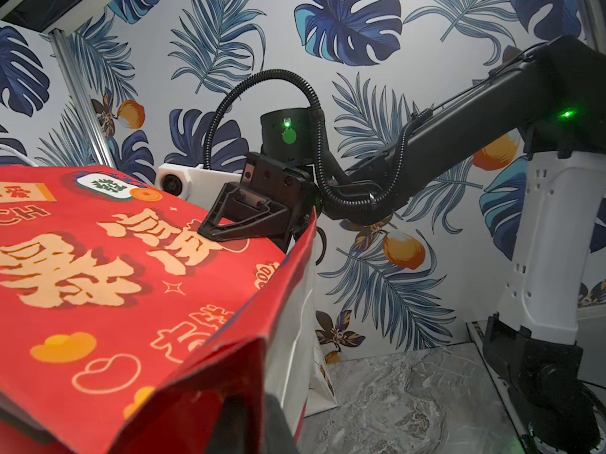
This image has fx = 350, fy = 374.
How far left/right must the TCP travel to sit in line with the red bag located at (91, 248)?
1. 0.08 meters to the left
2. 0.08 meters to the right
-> 1. 0.08 meters to the left
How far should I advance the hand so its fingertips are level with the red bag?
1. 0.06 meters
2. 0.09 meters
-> 2. 0.09 meters
